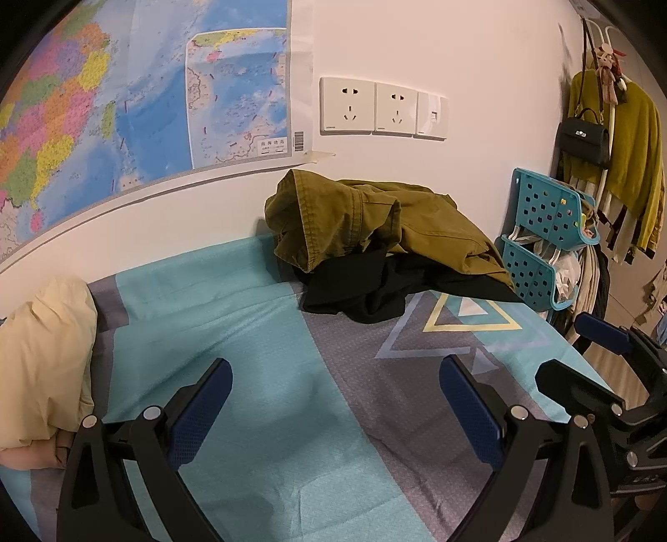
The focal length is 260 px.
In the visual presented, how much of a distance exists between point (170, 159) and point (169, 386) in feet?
0.94

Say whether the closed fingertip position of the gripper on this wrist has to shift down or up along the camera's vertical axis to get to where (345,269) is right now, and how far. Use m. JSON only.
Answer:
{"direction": "up", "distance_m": 0.051}

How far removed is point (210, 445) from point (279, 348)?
12.0cm

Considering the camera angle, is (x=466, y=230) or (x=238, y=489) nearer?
(x=238, y=489)

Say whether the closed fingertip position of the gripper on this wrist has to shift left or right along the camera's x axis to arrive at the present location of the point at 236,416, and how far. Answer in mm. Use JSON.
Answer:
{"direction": "left", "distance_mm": 82}

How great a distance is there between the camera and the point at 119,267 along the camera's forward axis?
303 mm

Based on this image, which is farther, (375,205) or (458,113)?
(458,113)

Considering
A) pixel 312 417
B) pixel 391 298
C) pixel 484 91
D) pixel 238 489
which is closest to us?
pixel 238 489

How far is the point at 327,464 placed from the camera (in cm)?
15.6

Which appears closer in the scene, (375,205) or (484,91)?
(375,205)

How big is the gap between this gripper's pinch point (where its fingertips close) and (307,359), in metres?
0.12

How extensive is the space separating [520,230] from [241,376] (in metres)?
0.78

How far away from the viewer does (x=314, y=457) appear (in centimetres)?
16.1

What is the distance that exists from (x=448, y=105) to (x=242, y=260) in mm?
489

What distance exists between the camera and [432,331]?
0.27m

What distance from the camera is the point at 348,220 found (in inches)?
9.44

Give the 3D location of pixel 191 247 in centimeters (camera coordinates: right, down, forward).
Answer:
(-21.9, -5.6, 35.1)

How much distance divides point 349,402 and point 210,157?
1.127 feet

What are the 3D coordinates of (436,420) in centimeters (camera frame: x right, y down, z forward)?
(8.6, 11.4, 18.1)

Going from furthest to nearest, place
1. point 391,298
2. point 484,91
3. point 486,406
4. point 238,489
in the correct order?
point 484,91, point 391,298, point 238,489, point 486,406

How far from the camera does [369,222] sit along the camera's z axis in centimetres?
23.9

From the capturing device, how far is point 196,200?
0.32m

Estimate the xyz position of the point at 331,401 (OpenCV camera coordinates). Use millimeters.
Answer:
(-1, 99, 202)

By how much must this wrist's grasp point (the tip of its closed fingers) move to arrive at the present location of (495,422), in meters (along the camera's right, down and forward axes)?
(0.050, 0.008, -0.071)

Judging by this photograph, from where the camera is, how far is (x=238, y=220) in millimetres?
364

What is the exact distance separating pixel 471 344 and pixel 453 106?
0.47m

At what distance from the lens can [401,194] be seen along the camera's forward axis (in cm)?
30.6
